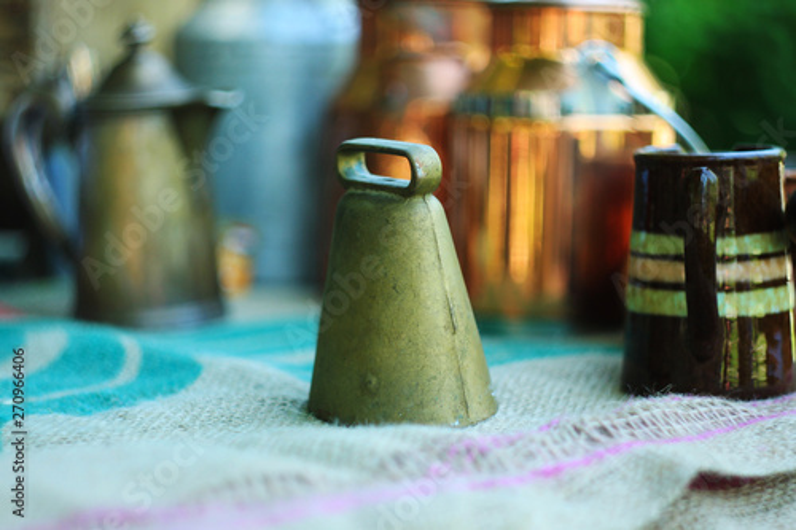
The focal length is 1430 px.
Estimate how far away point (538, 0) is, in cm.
83.5
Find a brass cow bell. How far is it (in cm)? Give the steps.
Location: (395, 304)
Edges: (379, 142), (408, 419)
Apparent size = √((408 - 379)² + (419 - 142)²) = 279 px
True size ≈ 12.0 cm
Depth = focal length · true size / apparent size = 1430 · 12.0 / 279 = 61.5 cm
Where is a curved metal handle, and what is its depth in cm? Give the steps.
Location: (639, 94)
Edges: (585, 45), (709, 151)
Apparent size = √((709 - 585)² + (151 - 45)²) = 163 px
True size ≈ 8.1 cm
Depth = focal length · true size / apparent size = 1430 · 8.1 / 163 = 71.1 cm
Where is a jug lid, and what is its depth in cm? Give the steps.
Location: (140, 78)
Edges: (86, 101), (175, 72)
Apparent size = √((175 - 86)² + (101 - 72)²) = 94 px
True size ≈ 5.6 cm
Depth = focal length · true size / apparent size = 1430 · 5.6 / 94 = 85.2 cm
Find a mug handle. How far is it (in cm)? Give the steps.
Location: (702, 266)
Edges: (701, 167), (704, 360)
Apparent size = √((704 - 701)² + (360 - 167)²) = 193 px
True size ≈ 8.6 cm
Depth = focal length · true size / apparent size = 1430 · 8.6 / 193 = 63.7 cm
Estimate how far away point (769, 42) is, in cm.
97.9
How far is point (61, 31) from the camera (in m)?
1.096
